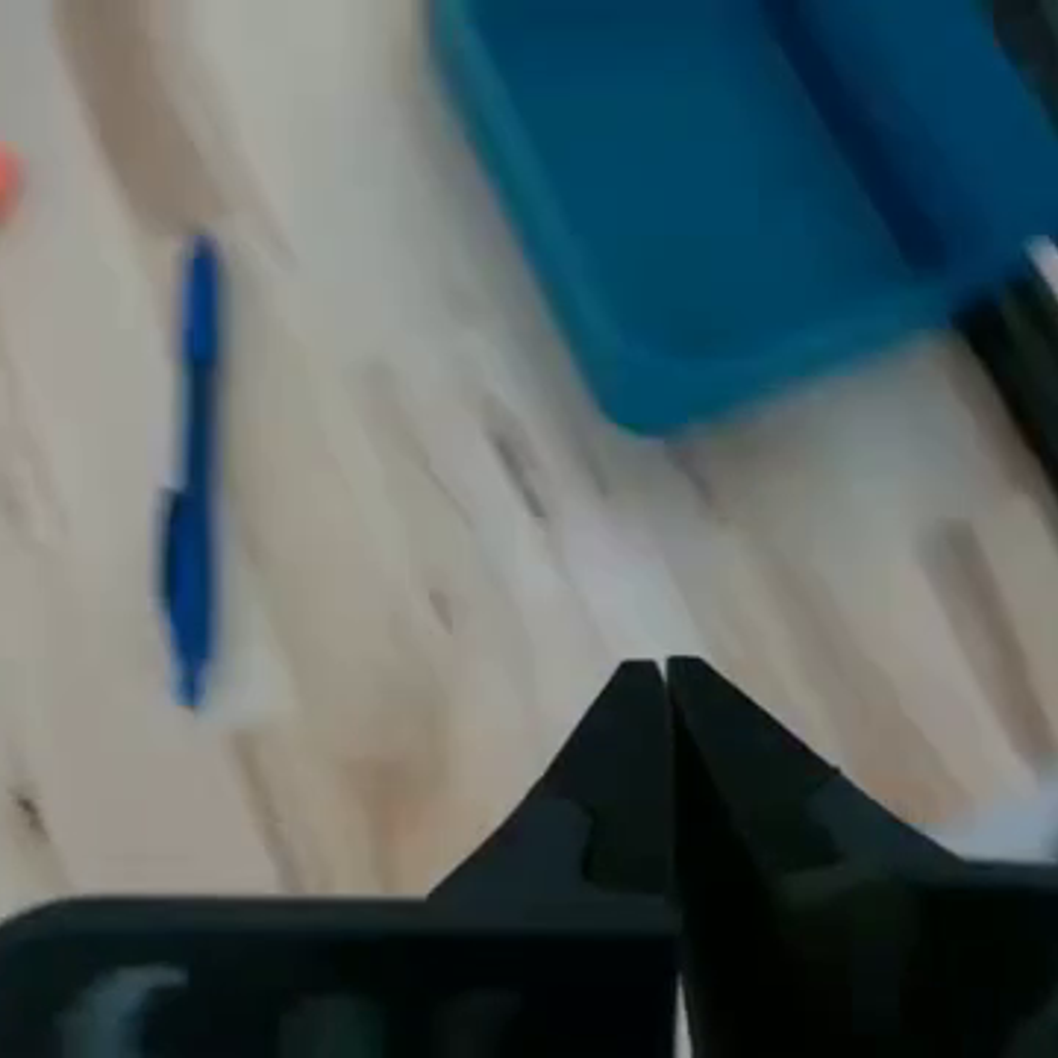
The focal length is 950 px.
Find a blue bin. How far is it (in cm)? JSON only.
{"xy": [780, 166], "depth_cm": 30.6}
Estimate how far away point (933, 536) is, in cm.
27.6
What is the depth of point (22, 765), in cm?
24.5
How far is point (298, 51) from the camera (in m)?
0.310
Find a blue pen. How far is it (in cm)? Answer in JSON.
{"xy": [186, 574], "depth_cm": 25.5}
